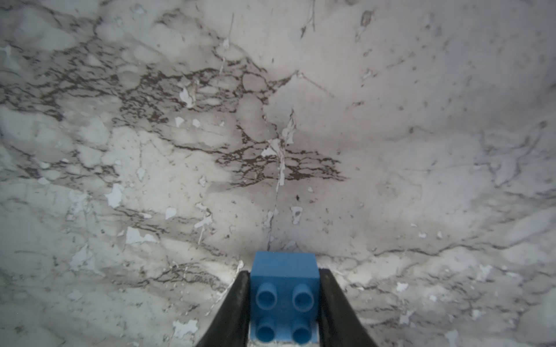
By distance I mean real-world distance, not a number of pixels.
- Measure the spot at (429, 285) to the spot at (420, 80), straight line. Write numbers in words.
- Eleven centimetres
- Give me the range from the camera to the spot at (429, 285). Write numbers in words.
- Twelve centimetres
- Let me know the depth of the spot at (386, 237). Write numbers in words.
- Eleven centimetres
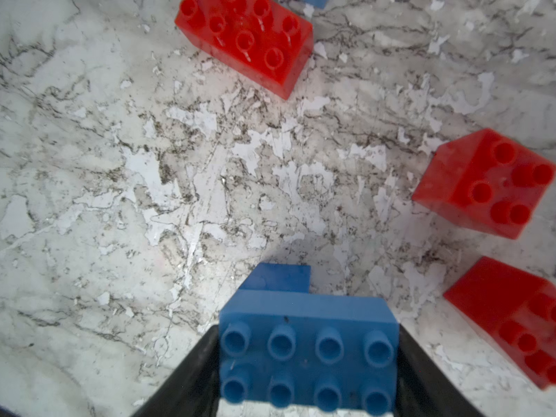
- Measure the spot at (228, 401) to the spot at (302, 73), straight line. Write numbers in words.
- Fourteen centimetres
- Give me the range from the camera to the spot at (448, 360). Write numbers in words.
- Thirteen centimetres
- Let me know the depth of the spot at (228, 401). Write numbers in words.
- Seven centimetres
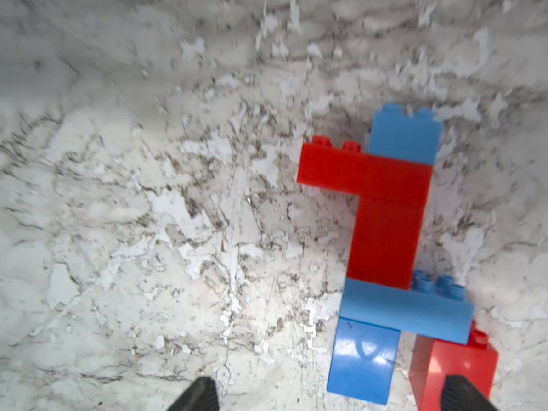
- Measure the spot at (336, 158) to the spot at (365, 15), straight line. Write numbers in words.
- Nine centimetres
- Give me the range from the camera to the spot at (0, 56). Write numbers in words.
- Twenty-three centimetres
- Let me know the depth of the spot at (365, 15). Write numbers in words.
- Seventeen centimetres
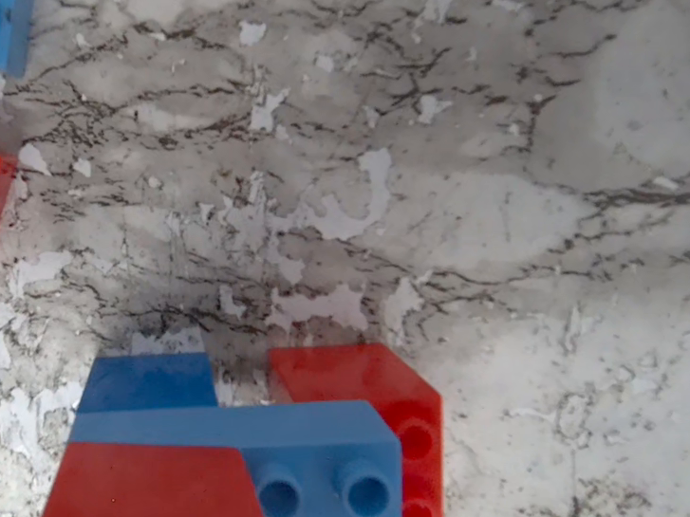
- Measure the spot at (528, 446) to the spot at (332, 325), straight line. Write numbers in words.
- Six centimetres
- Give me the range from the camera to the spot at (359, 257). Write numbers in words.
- Eighteen centimetres
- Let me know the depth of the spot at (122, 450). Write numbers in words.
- Eleven centimetres
